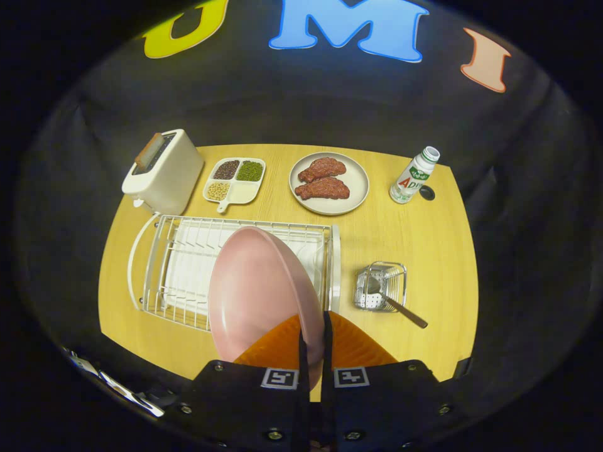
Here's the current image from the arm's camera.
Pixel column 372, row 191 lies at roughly 20.6 inches from the camera.
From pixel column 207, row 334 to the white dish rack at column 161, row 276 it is 7.9 inches.
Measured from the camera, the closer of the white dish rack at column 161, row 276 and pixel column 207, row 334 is pixel column 207, row 334.
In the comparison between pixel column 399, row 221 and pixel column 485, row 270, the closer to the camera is pixel column 399, row 221.
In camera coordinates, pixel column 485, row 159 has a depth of 19.6 inches.
